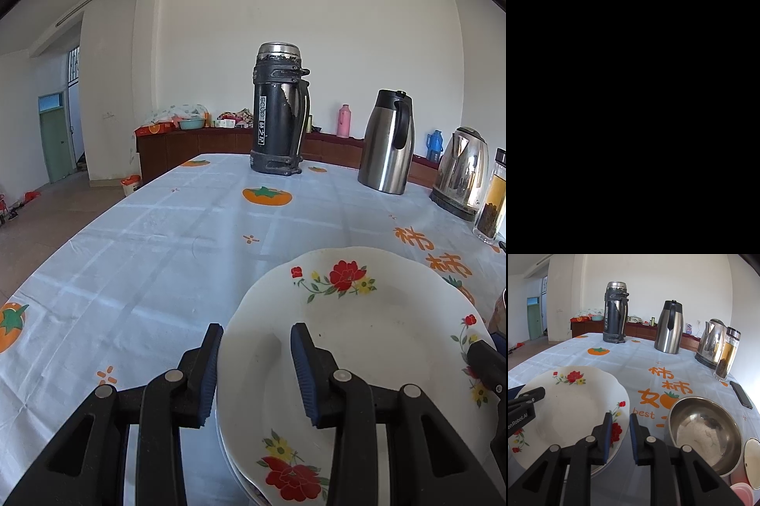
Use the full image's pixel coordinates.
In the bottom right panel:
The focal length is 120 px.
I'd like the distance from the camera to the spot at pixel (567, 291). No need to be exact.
~221 cm.
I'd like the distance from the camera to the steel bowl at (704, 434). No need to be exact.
~14 cm.
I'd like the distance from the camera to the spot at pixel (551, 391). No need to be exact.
~15 cm.
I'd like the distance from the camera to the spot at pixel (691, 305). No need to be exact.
~190 cm.
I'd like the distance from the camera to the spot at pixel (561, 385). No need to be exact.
~17 cm.
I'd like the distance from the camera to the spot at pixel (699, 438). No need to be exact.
~14 cm.
